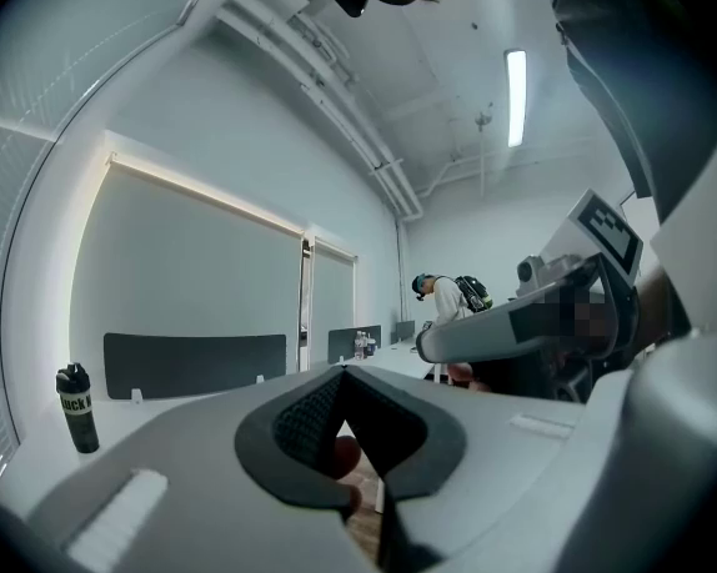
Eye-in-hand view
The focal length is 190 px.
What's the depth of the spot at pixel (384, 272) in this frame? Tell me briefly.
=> The depth is 253 centimeters.
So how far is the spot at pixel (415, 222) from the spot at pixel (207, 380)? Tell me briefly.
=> Close to 352 centimeters.
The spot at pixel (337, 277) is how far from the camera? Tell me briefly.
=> It's roughly 181 centimeters from the lens.
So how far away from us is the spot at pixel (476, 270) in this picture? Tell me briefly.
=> Roughly 266 centimeters from the viewpoint.
